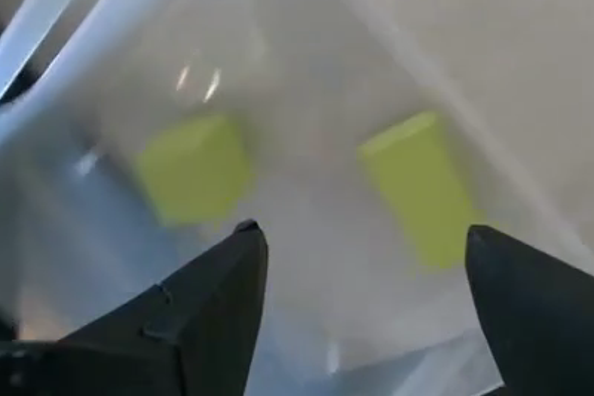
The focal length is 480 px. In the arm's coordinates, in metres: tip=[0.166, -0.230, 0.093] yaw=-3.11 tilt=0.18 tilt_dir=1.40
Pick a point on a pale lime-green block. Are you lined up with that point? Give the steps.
Pale lime-green block: at (193, 169)
Where the gripper would land: (359, 78)
Offset right in the picture ≈ -0.070 m
Offset up in the picture ≈ -0.036 m
Picture right, in the arm's axes = (cos(yaw), sin(yaw)) = (cos(-3.11), sin(-3.11)) = (-1.000, -0.032)
Picture up, in the arm's axes = (-sin(yaw), cos(yaw)) = (0.032, -1.000)
Move = offset right × picture right + offset up × picture up = -0.070 × (-1.000, -0.032) + (-0.036) × (0.032, -1.000) = (0.069, 0.038) m
Target = tip + move = (0.166, -0.230) + (0.069, 0.038) = (0.235, -0.192) m
Distance to move = √(0.069² + 0.038²) = 0.079 m
Lined up (within 0.02 m)? 0.079 ≥ 0.02, so no
